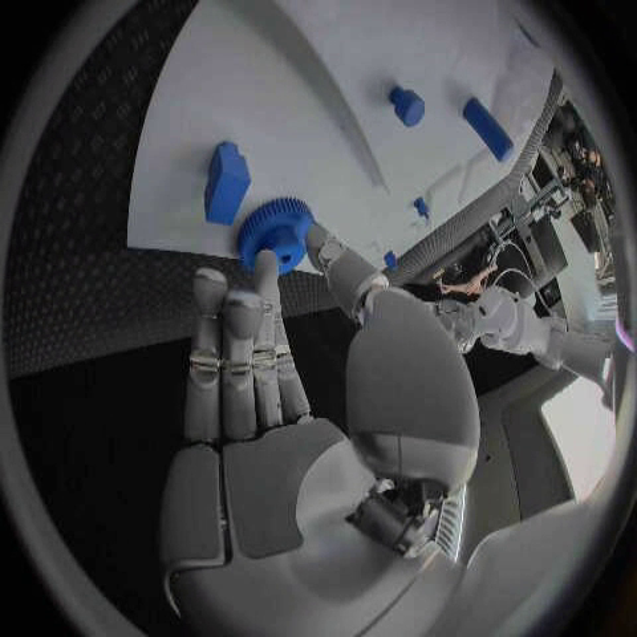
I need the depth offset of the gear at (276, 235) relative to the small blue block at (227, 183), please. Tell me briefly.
It's 0.056 m farther away.
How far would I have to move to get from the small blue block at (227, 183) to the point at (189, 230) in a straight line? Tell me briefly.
~0.055 m
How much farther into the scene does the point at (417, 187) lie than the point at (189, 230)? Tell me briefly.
About 0.063 m further away.
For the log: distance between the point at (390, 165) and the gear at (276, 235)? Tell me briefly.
Just about 0.097 m.
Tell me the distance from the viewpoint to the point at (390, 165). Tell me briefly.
About 0.110 m.
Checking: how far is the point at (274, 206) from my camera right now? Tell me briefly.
Its depth is about 0.102 m.
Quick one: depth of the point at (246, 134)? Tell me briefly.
That's 0.062 m.
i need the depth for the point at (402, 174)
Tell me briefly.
It's roughly 0.125 m from the lens.
